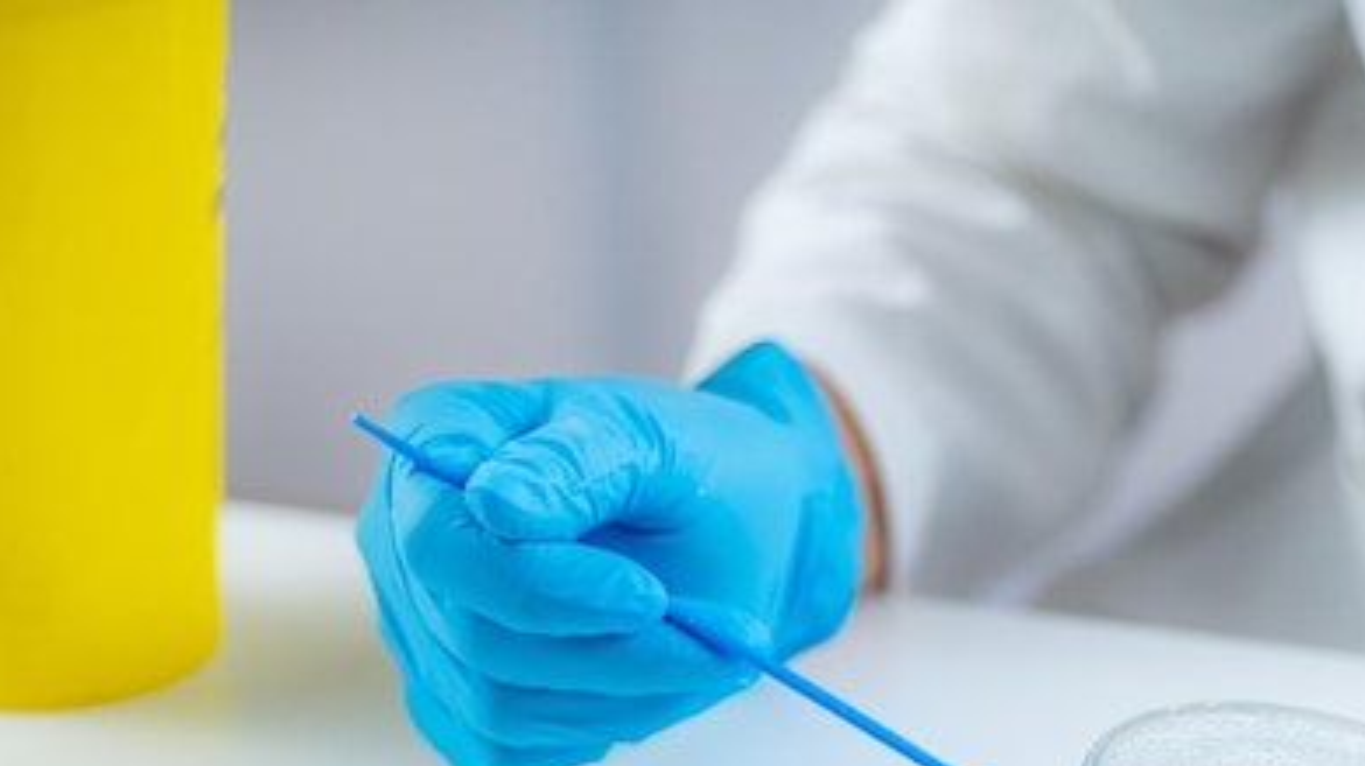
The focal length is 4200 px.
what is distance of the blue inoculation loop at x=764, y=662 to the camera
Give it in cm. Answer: 87.9 centimetres.
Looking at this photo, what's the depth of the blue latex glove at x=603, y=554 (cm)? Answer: 88.3 centimetres.
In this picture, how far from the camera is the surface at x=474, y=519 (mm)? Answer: 884 millimetres.
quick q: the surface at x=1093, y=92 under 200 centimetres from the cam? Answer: Yes.
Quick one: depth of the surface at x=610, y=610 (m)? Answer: 0.883 metres.
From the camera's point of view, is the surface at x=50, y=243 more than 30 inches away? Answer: Yes.
